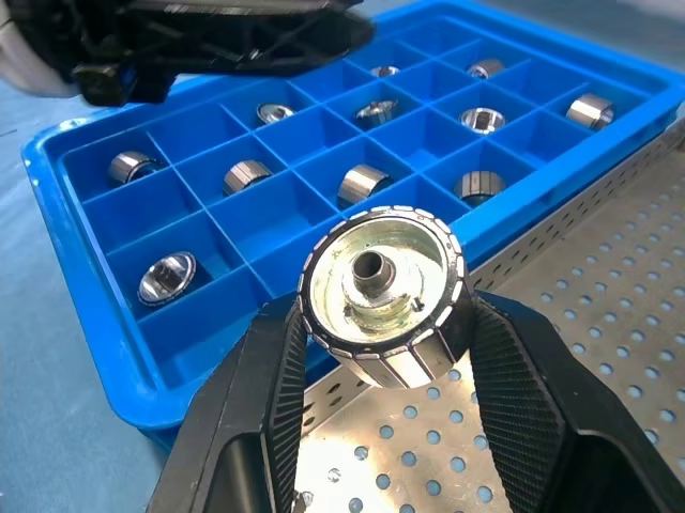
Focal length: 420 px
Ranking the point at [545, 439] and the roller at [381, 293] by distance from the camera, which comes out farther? the roller at [381, 293]
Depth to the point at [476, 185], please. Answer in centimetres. 24.7 cm
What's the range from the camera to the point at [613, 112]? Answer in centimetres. 30.9 cm
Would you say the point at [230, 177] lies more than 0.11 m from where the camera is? yes
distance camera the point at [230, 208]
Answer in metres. 0.248 m
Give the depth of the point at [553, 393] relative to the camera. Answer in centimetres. 6.3 cm
